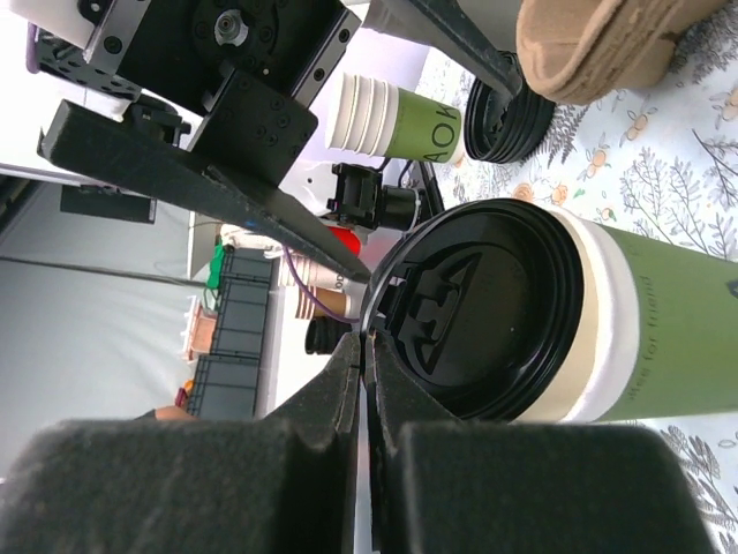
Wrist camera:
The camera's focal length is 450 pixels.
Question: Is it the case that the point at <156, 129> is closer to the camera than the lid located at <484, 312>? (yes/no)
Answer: no

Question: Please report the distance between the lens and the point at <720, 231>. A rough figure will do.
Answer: around 0.2 m

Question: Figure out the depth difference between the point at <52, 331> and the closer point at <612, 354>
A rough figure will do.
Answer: around 2.7 m

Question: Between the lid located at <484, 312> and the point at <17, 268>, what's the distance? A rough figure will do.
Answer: around 3.8 m

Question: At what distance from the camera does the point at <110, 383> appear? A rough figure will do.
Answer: around 2.7 m

